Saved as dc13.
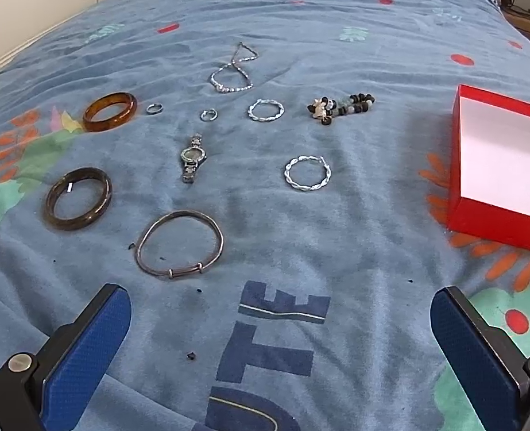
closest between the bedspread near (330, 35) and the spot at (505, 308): The spot at (505, 308).
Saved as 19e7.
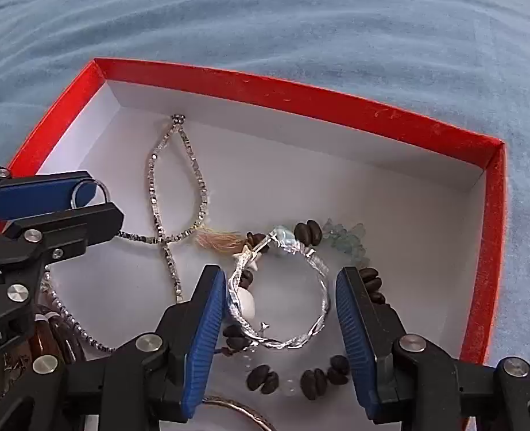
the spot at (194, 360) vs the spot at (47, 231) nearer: The spot at (194, 360).
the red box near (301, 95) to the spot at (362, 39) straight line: 0.097 metres.
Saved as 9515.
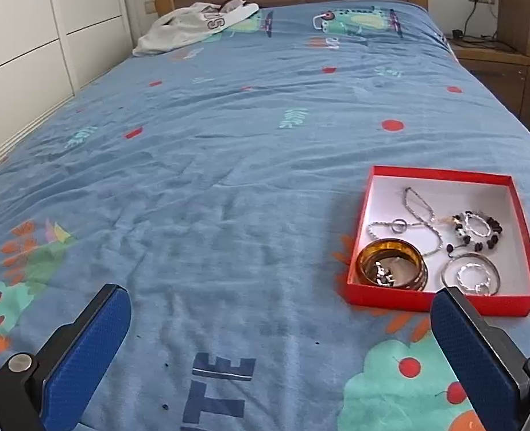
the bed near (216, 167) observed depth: 0.575 metres.
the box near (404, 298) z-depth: 0.320 metres.
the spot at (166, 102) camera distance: 0.855 metres.
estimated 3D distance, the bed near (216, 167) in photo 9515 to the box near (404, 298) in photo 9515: 0.371 metres.
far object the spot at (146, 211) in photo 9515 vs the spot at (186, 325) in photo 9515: The spot at (146, 211) in photo 9515.
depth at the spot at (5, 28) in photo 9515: 1.028 metres.
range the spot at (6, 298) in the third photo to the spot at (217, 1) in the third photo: 1.866 metres.
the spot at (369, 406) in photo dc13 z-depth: 0.185 metres.
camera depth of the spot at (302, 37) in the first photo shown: 0.534 metres.
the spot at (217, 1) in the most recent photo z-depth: 1.722 metres.
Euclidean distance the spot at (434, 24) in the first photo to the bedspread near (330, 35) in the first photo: 0.302 metres.
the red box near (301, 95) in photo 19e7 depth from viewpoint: 0.131 metres.
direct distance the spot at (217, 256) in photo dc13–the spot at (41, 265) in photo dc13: 0.154 metres.
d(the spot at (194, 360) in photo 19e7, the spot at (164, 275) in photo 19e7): 0.069 metres.
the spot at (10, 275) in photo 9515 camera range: 0.444 metres.
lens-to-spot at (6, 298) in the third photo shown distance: 0.408 metres.
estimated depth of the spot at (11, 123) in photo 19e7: 0.192 metres.
